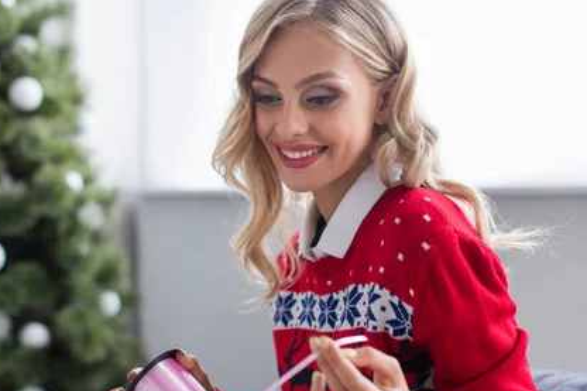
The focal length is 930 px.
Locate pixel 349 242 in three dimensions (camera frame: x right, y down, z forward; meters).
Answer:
(0.07, 0.06, 1.21)

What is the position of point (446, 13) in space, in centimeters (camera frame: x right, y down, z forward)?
(36, -43, 223)

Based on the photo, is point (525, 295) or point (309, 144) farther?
point (525, 295)

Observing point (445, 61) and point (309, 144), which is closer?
point (309, 144)

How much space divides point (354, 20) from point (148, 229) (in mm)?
1941

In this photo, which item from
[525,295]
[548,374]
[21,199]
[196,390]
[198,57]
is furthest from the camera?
[198,57]

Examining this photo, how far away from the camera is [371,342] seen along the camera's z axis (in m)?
1.11

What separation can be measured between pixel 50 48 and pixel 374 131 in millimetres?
1561

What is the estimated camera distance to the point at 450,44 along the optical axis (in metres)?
2.22

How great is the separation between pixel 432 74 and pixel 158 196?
107cm

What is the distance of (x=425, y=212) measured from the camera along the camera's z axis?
1.10m

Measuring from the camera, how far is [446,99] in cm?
222

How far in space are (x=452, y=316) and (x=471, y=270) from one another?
63 millimetres

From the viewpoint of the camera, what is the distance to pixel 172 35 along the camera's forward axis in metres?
2.97

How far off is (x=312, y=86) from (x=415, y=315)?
30 centimetres

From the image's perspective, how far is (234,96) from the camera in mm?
1280

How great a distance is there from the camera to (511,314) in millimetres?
1055

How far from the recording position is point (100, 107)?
10.1 ft

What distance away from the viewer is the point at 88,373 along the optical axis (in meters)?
2.49

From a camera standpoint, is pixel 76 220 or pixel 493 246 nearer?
pixel 493 246

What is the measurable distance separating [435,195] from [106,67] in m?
2.14

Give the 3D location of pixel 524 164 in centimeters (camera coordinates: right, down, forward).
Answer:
(52, -7, 211)

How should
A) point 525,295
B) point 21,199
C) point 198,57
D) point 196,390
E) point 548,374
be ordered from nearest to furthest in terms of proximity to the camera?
1. point 196,390
2. point 548,374
3. point 525,295
4. point 21,199
5. point 198,57
